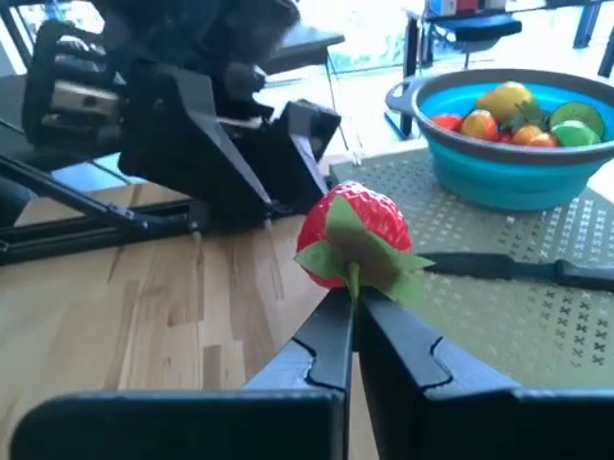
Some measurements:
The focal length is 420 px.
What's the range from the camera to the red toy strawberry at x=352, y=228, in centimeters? 11 cm
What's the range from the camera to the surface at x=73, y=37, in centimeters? 17 cm
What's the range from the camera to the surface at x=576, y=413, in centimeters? 3 cm
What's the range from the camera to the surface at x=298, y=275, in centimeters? 54 cm
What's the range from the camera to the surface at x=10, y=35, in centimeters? 298 cm
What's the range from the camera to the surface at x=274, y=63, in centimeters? 91 cm
